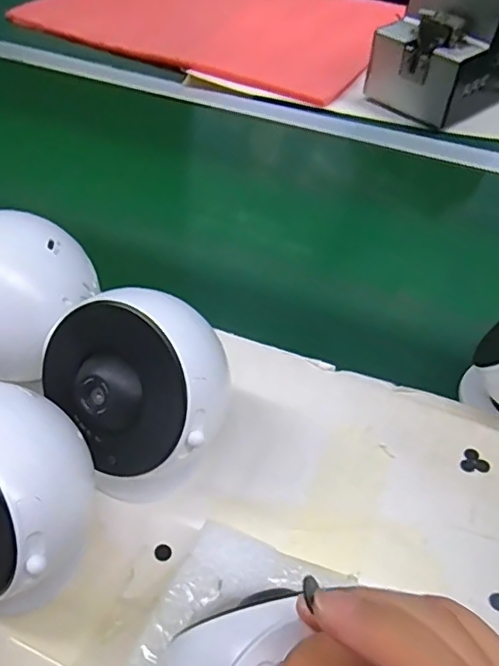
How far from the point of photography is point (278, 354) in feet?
1.41

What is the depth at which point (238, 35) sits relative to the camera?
2.924ft

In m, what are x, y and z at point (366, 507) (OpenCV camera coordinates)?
(0.075, 0.113, 0.352)

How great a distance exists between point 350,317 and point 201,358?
3.596 feet

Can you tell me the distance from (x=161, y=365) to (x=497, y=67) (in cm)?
65.6

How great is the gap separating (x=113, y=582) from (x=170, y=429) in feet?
0.34

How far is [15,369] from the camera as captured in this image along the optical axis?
1.113ft

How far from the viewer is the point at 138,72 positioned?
798 mm

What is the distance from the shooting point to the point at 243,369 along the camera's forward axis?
410 millimetres

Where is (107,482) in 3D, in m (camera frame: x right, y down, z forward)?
(-0.090, 0.095, 0.340)

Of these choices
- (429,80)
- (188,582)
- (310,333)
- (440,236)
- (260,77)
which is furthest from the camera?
(310,333)

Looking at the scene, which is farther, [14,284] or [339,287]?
[339,287]

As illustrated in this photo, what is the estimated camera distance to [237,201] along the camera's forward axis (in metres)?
1.35

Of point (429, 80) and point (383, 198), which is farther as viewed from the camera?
point (383, 198)

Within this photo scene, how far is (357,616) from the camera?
125mm

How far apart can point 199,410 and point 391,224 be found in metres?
1.08

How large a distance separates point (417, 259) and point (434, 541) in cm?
101.0

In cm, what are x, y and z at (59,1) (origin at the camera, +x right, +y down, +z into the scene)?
(-31.2, -53.4, 96.9)

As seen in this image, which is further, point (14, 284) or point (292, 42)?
point (292, 42)

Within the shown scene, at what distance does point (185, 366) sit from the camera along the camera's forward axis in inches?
11.26

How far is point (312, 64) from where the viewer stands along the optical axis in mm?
829

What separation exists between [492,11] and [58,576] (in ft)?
2.39

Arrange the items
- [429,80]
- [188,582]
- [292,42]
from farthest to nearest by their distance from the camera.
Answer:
1. [292,42]
2. [429,80]
3. [188,582]
